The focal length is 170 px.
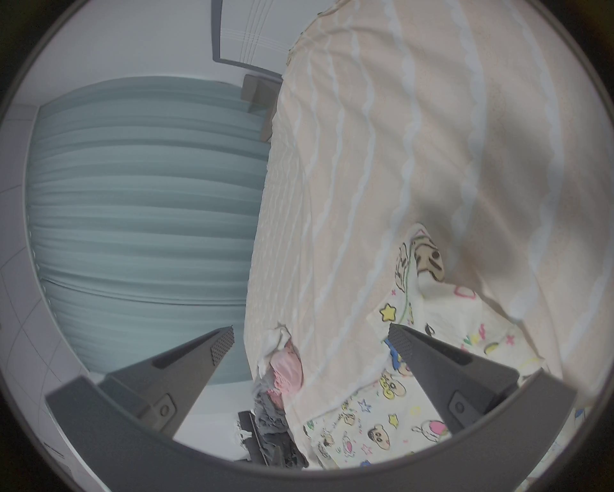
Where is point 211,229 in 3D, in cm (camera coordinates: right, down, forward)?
(-70.3, -12.2, 111.0)

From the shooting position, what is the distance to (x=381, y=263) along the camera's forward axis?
19.8 cm

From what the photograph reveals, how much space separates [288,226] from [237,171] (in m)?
0.838

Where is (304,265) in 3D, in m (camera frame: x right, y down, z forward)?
(-0.004, 0.045, 0.384)

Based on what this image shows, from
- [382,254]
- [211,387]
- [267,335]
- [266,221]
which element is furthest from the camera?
[211,387]

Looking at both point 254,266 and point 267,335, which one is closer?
point 267,335

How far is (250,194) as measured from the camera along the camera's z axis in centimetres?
115.3

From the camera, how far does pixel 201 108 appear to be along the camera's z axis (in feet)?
2.659

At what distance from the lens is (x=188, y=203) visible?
38.40 inches

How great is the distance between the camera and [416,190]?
152mm

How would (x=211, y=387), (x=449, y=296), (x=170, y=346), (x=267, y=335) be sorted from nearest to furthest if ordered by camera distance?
(x=449, y=296) < (x=267, y=335) < (x=170, y=346) < (x=211, y=387)

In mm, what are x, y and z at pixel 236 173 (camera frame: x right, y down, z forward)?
(-496, -512, 1052)

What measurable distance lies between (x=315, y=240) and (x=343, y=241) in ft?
0.261

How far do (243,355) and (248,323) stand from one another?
1.083 metres

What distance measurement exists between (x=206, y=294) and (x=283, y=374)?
1.221 m

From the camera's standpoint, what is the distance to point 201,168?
936mm

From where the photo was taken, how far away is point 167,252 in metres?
1.014

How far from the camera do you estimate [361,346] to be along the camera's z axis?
0.212m

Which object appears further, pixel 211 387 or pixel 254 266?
pixel 211 387

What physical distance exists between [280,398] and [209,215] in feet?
3.796

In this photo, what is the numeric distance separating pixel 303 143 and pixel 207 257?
116.8 cm

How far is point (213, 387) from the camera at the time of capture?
1.688m

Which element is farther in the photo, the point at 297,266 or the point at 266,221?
the point at 266,221
